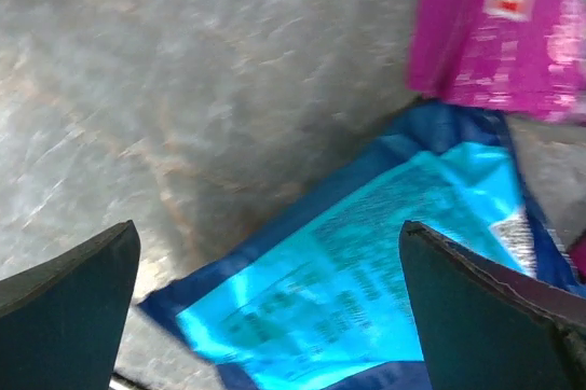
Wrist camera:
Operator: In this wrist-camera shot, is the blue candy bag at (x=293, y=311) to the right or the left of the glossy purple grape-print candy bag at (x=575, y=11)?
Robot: left
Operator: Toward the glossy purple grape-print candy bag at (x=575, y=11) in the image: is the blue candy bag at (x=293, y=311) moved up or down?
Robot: up
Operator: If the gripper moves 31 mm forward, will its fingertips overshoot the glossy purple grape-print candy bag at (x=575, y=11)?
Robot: no
